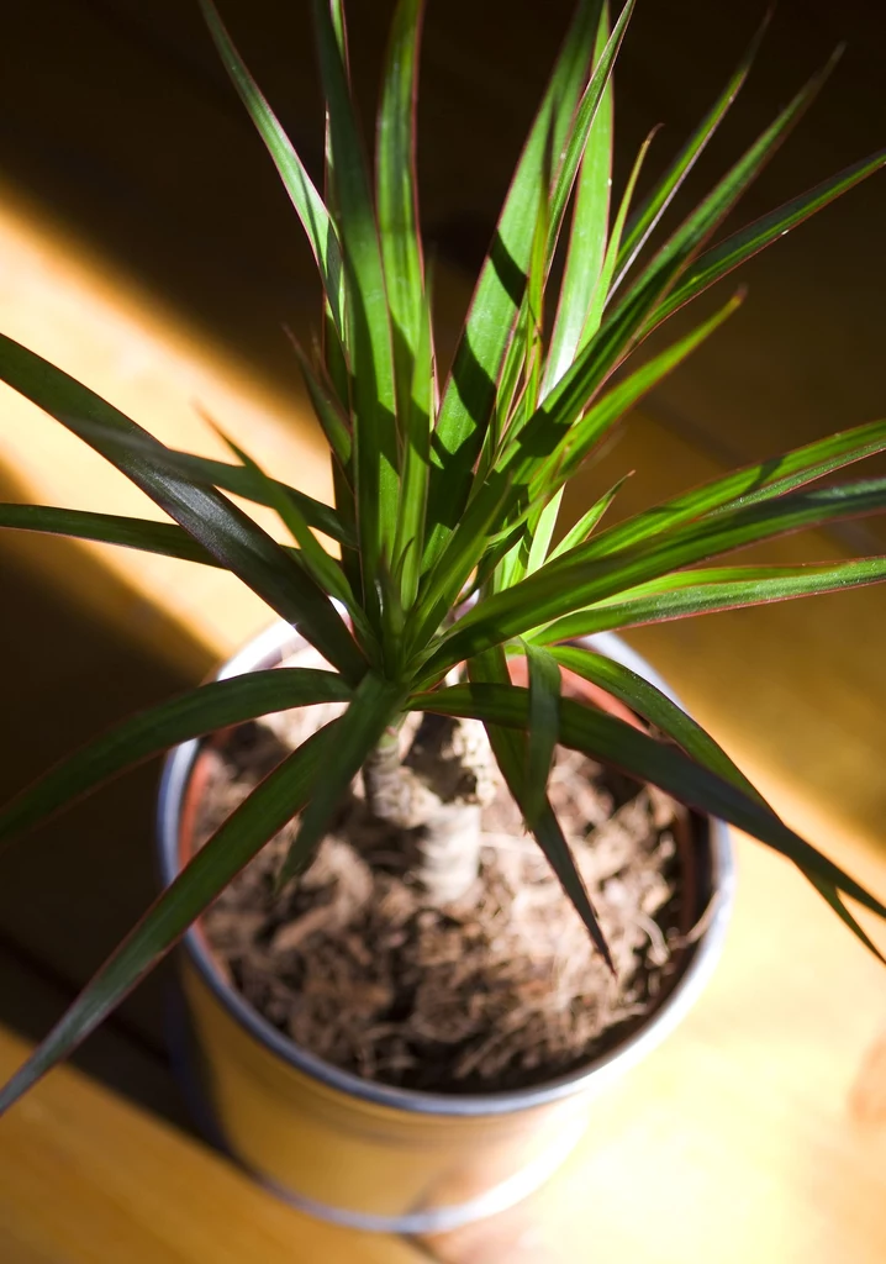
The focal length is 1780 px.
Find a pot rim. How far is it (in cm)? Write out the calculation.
Position in the image: (420, 1099)
Edge pixels: (157, 836), (683, 1012)
Size in the image = √((683 − 157)² + (1012 − 836)²) = 555 px
True size ≈ 13.7 cm
Distance from the camera = focal length × true size ÷ size in the image = 1780 × 13.7 ÷ 555 = 43.9 cm
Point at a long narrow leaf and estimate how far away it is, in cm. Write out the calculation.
Position in the image: (644, 299)
Edge pixels: (512, 484), (831, 63)
Size in the image = √((831 − 512)² + (484 − 63)²) = 528 px
True size ≈ 10.6 cm
Distance from the camera = focal length × true size ÷ size in the image = 1780 × 10.6 ÷ 528 = 35.7 cm
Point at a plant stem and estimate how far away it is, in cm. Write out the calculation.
Position in the image: (433, 801)
Edge pixels: (426, 716), (447, 902)
Size in the image = √((447 − 426)² + (902 − 716)²) = 187 px
True size ≈ 4.5 cm
Distance from the camera = focal length × true size ÷ size in the image = 1780 × 4.5 ÷ 187 = 42.8 cm
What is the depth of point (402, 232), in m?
0.347
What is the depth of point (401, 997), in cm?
49.0
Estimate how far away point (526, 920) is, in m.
0.495
